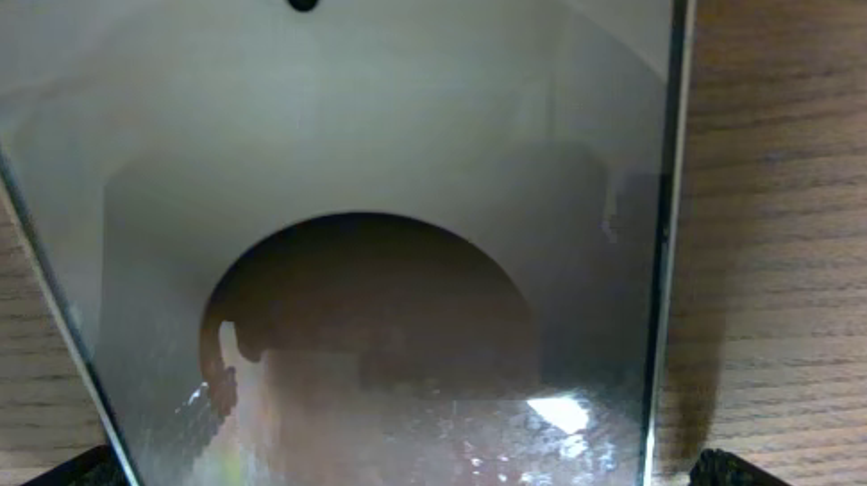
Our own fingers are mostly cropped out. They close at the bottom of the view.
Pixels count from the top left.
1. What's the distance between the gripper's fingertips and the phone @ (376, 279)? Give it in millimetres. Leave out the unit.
41
